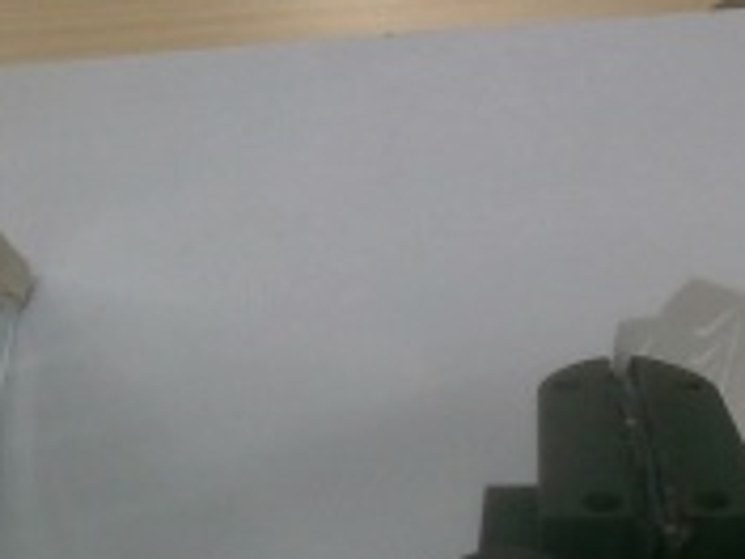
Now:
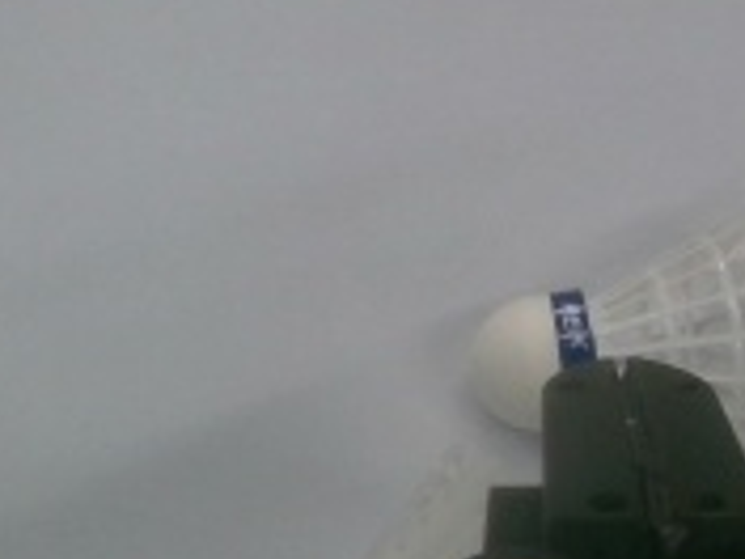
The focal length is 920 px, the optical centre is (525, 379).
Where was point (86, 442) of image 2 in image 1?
[456, 417]
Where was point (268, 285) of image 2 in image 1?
[601, 313]
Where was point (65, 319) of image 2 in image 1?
[442, 323]
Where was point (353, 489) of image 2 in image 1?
hidden
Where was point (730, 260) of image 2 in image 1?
out of view
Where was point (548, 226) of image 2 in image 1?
out of view
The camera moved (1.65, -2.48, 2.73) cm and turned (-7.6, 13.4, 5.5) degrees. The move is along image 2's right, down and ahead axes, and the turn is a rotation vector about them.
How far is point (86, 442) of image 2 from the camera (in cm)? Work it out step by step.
Match in image 1: (456, 417)
Lens distortion: small
Without the rotation = (456, 417) rotated by (7.6, -13.4, -5.5) degrees = (229, 311)
Disparity in x = 229 - 86 = 143 px
Pixels from centre = 229 - 525 = -296 px
Depth = (focal length × move right - pixels from centre × move ahead) / disparity = (920 × 1.65 - (-296) × 2.73) / 143 = (1518 - (-808.08)) / 143 = 2326.08 / 143 = 16.3 cm
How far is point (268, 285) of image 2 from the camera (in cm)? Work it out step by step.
Match in image 1: (601, 313)
Lens distortion: small
Without the rotation = (601, 313) rotated by (7.6, -13.4, -5.5) degrees = (371, 190)
Disparity in x = 371 - 268 = 103 px
Pixels from centre = 371 - 525 = -154 px
Depth = (focal length × move right - pixels from centre × move ahead) / disparity = (920 × 1.65 - (-154) × 2.73) / 103 = (1518 - (-420.42)) / 103 = 1938.42 / 103 = 18.8 cm
